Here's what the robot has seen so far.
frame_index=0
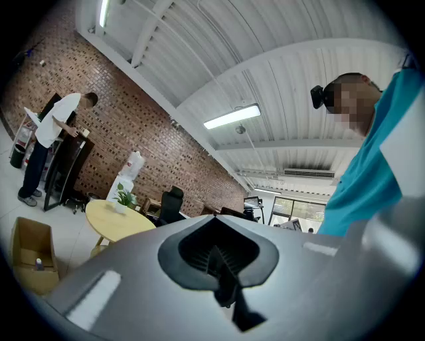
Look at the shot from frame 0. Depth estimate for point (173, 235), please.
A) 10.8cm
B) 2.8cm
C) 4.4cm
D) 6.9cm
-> D)
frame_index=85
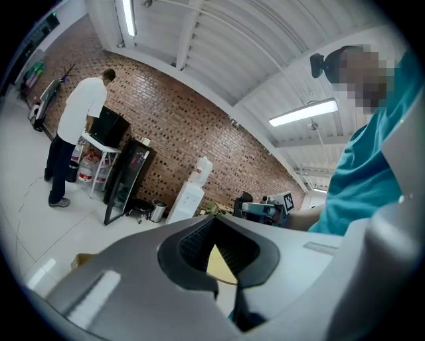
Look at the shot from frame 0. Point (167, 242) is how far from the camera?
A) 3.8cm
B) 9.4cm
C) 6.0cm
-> C)
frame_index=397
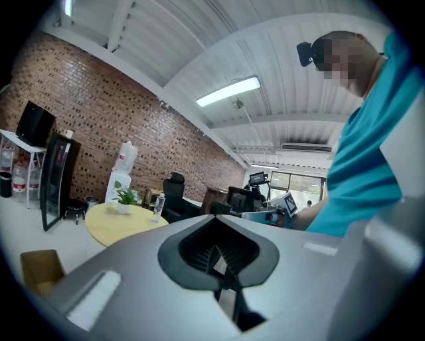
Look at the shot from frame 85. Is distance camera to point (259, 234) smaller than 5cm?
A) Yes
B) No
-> B)
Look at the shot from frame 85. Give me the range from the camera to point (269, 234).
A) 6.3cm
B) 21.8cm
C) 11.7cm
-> A)
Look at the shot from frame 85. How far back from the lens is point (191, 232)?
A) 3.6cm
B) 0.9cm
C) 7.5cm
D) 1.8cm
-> C)
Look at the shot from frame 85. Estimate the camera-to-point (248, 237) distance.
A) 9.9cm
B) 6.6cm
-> B)
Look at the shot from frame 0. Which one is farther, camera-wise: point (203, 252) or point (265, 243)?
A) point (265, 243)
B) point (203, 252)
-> B)
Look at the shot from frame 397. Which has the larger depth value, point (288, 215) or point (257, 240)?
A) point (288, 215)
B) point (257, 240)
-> A)
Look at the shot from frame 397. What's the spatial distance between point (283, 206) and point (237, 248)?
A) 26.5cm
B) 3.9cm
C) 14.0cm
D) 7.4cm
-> A)
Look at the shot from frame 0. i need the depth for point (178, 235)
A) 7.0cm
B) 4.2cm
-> A)
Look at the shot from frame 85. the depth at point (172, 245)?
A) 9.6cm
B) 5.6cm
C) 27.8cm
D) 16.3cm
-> B)
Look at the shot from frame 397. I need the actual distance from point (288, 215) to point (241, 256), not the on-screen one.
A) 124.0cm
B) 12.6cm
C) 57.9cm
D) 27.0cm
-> D)
